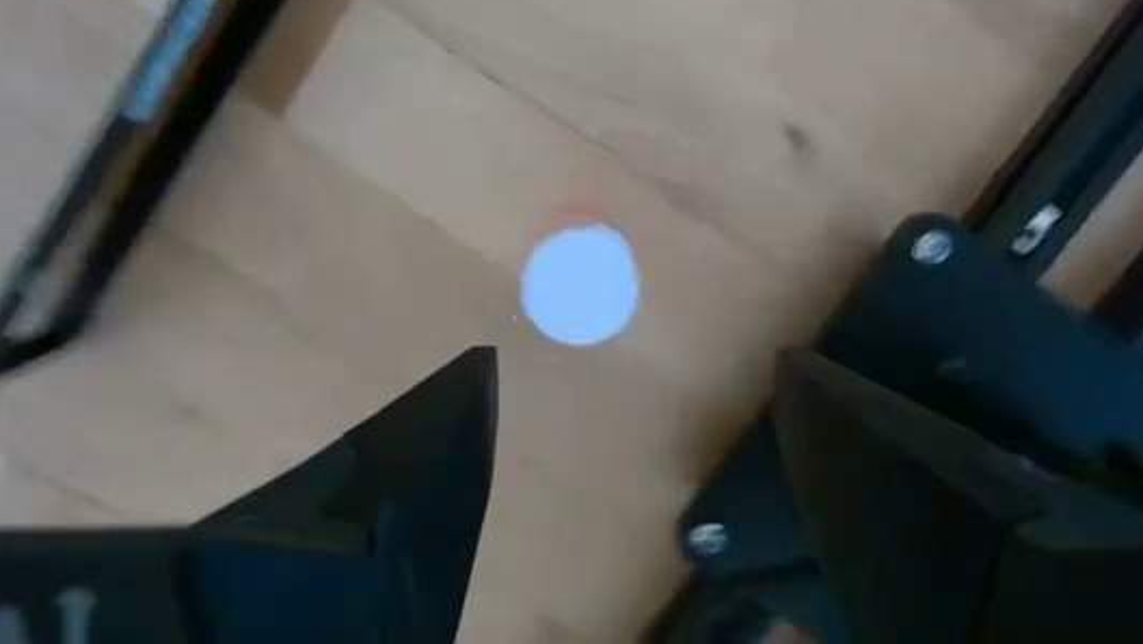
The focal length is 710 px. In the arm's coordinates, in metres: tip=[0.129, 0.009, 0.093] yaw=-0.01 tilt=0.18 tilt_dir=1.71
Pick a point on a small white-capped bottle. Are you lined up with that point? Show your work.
Small white-capped bottle: at (584, 284)
Spot straight below the gripper: (638, 292)
Error right in the picture ≈ -0.012 m
Error up in the picture ≈ 0.002 m
Picture right, in the arm's axes = (cos(yaw), sin(yaw)) = (cos(-0.01), sin(-0.01)) = (1.000, -0.010)
Picture up, in the arm's axes = (-sin(yaw), cos(yaw)) = (0.010, 1.000)
Move = error right · picture right + error up · picture up = -0.012 · (1.000, -0.010) + 0.002 · (0.010, 1.000) = (-0.012, 0.002) m
New position = tip + move = (0.129, 0.009) + (-0.012, 0.002) = (0.117, 0.011) m
Distance to move = √((-0.012)² + 0.002²) = 0.012 m
Lined up (within 0.02 m)? 0.012 < 0.02, so yes
